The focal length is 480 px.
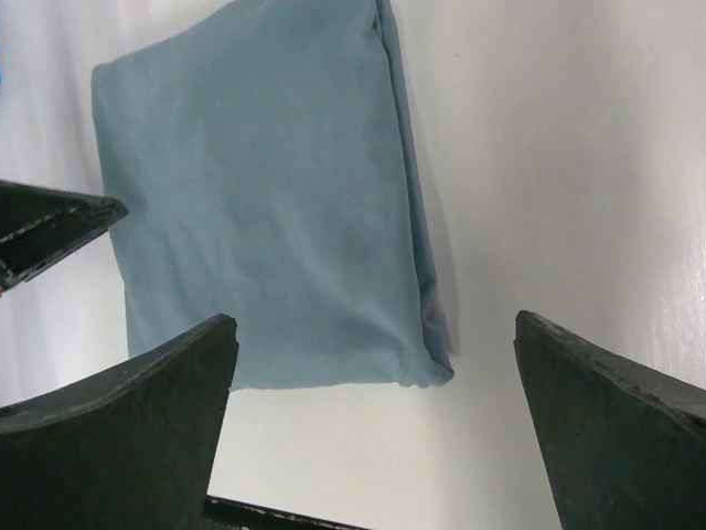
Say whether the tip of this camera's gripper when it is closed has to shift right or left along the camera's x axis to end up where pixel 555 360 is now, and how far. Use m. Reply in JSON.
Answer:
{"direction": "right", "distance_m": 0.043}

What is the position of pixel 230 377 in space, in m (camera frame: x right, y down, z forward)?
(-0.037, 0.034, 0.145)

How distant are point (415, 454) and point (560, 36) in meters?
0.233

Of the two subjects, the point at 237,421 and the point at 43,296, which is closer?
the point at 237,421

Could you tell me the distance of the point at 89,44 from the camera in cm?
42.6

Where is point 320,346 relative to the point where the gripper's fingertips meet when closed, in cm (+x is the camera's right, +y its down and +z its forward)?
(-2.6, 2.9, 12.7)

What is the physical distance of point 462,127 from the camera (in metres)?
0.242

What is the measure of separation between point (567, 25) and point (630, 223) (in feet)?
0.309

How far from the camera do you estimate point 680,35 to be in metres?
0.187

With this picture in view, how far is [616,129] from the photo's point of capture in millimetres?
203

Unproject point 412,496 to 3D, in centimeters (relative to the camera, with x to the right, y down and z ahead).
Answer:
(3.6, 13.9, 28.1)

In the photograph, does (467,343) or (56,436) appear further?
(467,343)

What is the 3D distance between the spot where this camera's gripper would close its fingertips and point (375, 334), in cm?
10.9

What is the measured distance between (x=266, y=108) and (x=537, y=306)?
0.639ft

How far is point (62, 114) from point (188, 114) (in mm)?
222

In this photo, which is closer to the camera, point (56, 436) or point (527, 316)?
point (56, 436)

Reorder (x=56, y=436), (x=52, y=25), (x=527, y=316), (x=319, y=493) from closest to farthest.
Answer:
1. (x=56, y=436)
2. (x=527, y=316)
3. (x=319, y=493)
4. (x=52, y=25)

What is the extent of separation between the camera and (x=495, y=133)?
23.3 centimetres

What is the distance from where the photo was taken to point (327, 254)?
0.271 metres

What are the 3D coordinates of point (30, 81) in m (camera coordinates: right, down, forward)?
(-0.326, -0.186, 0.494)

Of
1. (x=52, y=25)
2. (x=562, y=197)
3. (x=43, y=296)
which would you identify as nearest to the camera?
(x=562, y=197)

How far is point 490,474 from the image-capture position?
0.251 m

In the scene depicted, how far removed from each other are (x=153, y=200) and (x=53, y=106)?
0.218 metres

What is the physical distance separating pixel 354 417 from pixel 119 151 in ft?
0.866

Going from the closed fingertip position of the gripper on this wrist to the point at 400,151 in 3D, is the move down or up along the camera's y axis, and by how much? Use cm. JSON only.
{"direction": "up", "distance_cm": 7.8}

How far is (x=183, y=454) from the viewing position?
0.110 m

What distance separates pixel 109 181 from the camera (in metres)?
0.378
